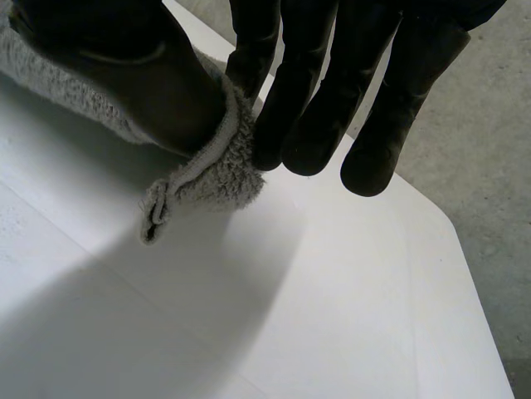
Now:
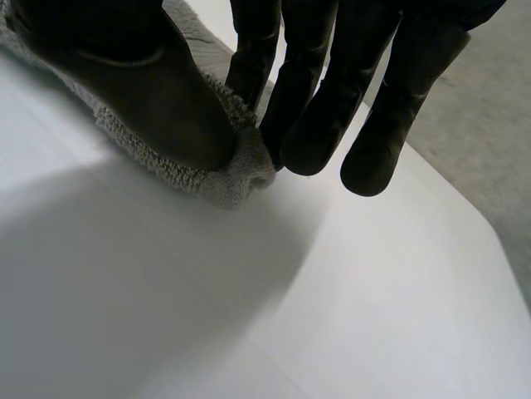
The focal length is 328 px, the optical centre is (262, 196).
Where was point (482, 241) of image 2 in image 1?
[439, 238]
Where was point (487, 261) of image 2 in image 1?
[443, 258]
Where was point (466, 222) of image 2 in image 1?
[425, 223]
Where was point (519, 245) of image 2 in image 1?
[475, 233]
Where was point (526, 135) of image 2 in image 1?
[470, 138]
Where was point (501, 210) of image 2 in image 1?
[457, 204]
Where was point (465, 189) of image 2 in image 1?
[424, 188]
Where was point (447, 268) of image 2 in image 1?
[404, 276]
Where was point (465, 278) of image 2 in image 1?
[421, 280]
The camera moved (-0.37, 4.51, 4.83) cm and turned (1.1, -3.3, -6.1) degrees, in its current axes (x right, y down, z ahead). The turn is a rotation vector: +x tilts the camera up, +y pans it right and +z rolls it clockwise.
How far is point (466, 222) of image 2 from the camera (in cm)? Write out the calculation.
Same point in image 1: (425, 223)
Lens distortion: small
Without the rotation = (425, 223) rotated by (-1.1, 3.3, 6.1) degrees = (445, 249)
Parallax in y = 249 - 222 = 27 px
Pixels from centre = 249 - 196 = 53 px
Depth = (focal length × move down - pixels from centre × move ahead) / parallax = (328 × 4.51 - 53 × 4.83) / 27 = (1479.28 - 255.99) / 27 = 1223.29 / 27 = 45.3 cm
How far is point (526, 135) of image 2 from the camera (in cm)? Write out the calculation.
Same point in image 1: (470, 138)
Lens distortion: small
Without the rotation = (470, 138) rotated by (-1.1, 3.3, 6.1) degrees = (502, 167)
Parallax in y = 167 - 135 = 32 px
Pixels from centre = 167 - 196 = -29 px
Depth = (focal length × move down - pixels from centre × move ahead) / parallax = (328 × 4.51 - (-29) × 4.83) / 32 = (1479.28 - (-140.07)) / 32 = 1619.35 / 32 = 50.6 cm
